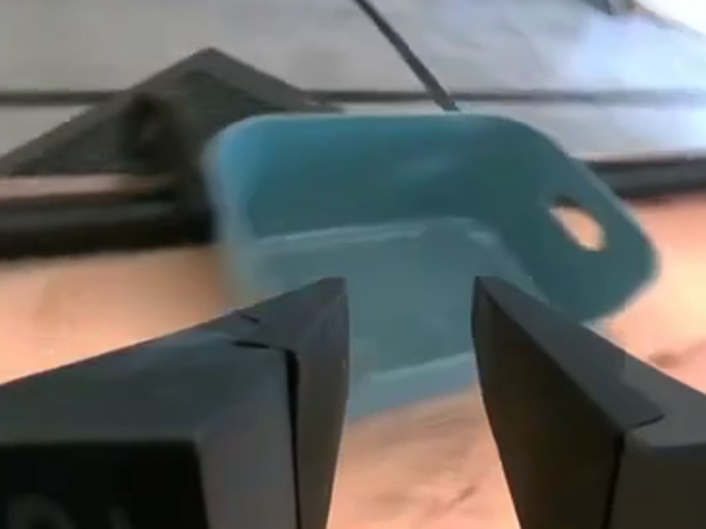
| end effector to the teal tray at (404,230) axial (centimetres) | 17.2 |
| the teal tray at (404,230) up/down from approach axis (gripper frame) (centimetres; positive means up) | -5.8 |
